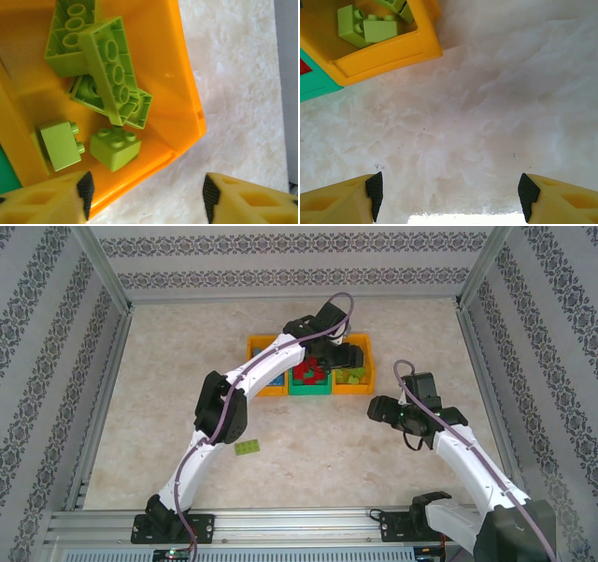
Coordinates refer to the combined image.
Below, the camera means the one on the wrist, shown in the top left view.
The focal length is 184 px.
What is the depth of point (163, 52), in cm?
13.3
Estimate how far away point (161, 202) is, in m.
0.231
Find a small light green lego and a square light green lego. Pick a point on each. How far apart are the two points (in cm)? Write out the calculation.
Small light green lego: at (58, 144), depth: about 12.6 cm
Square light green lego: at (115, 148), depth: about 14.5 cm
Difference in the image plane: about 3.7 cm
Depth difference = 14.5 - 12.6 = 1.9 cm
Total distance = sqrt(difference in the image plane^2 + depth difference^2) = sqrt(3.7^2 + 1.9^2) = 4.2 cm
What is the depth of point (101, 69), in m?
0.103
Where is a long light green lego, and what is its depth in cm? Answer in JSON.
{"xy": [109, 70], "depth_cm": 10.9}
